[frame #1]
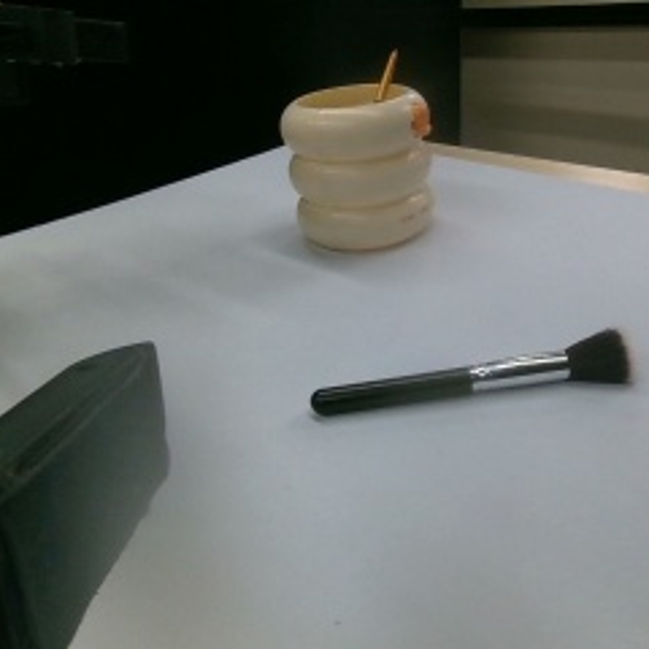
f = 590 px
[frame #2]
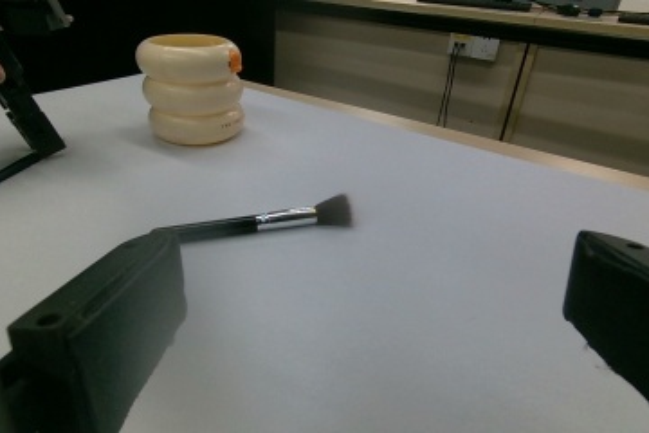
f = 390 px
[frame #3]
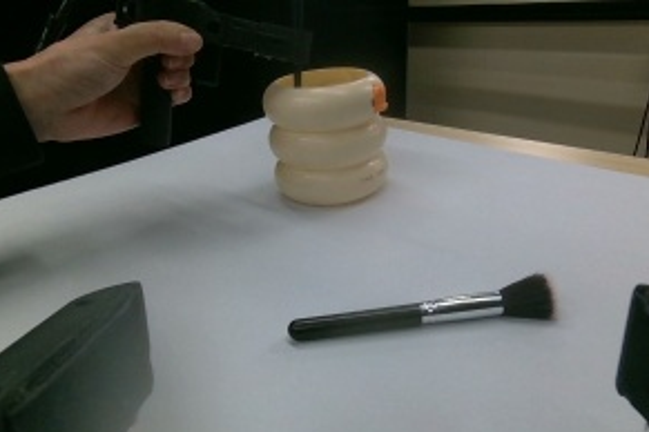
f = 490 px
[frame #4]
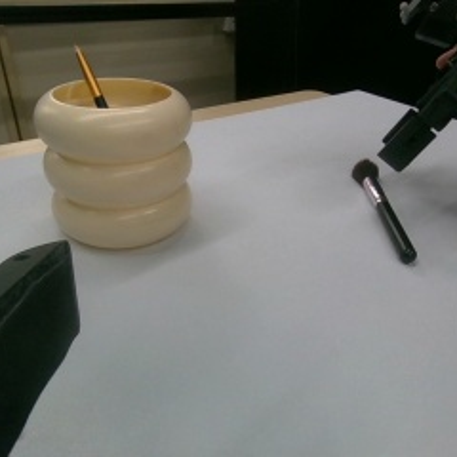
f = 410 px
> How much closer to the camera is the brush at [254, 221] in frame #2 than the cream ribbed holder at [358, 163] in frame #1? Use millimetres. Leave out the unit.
93
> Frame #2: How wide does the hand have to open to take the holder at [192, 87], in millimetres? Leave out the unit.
98
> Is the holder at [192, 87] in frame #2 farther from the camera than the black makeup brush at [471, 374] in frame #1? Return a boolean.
true
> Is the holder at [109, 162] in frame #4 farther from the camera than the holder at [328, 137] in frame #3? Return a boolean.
false
